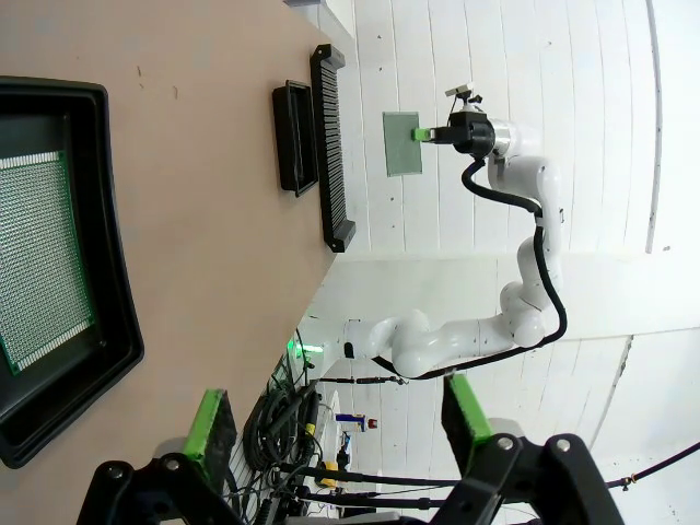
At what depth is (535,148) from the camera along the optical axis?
2.671 ft

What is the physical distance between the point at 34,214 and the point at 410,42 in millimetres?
2003

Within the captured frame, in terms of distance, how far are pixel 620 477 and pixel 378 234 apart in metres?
2.649

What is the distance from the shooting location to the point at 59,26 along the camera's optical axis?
0.561ft

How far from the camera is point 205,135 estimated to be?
15.09 inches

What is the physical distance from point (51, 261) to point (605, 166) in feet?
7.616

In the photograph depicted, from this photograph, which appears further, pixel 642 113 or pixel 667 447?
pixel 667 447

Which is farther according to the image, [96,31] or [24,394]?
[96,31]

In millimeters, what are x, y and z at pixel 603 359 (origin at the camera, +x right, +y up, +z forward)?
(1635, -589, 2123)

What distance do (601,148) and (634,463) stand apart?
245.9cm

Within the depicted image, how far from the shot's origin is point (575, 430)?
2.337 meters

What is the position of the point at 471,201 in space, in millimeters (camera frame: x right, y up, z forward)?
(649, 345, 1988)

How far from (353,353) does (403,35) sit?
5.229 feet

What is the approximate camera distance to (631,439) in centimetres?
228.9

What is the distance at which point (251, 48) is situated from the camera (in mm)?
476

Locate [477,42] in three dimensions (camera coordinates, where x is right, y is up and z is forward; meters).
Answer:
(0.658, 1.148, 1.715)

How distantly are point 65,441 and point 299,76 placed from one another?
27.96 inches

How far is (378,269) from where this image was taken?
7.167ft

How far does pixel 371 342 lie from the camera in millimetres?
1082

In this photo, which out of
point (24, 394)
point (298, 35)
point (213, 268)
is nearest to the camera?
point (24, 394)

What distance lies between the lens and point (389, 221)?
6.877 feet

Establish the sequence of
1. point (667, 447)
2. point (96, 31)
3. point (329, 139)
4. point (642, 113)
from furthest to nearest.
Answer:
point (667, 447) > point (642, 113) > point (329, 139) > point (96, 31)

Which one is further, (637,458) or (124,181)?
(637,458)
